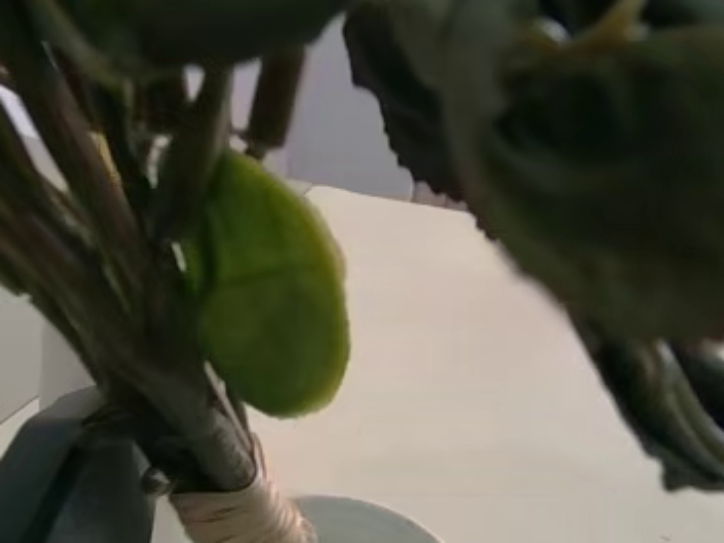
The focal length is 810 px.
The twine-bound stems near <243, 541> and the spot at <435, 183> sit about 0.054m from each other.
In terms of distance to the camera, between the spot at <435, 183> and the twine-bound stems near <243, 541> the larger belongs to the twine-bound stems near <243, 541>.
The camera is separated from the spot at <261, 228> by 0.071m.
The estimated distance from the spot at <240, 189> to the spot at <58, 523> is 0.032m.
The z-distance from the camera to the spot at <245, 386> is 0.077m.
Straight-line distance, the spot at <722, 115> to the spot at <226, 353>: 0.046m.
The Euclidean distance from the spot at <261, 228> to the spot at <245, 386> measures 0.016m.
